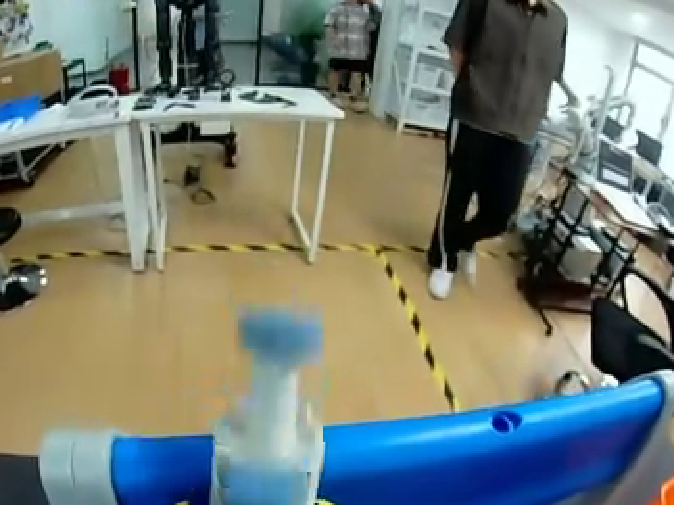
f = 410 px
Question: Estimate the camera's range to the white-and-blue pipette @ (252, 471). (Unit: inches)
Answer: 2.9 inches

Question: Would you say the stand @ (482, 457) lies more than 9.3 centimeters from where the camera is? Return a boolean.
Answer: True

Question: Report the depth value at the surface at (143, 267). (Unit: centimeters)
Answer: 171.1 centimeters

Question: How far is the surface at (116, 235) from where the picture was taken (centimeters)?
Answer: 192.9 centimeters

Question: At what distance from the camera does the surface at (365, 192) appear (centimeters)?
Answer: 275.3 centimeters

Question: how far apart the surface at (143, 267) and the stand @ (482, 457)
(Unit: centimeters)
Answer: 183.8 centimeters

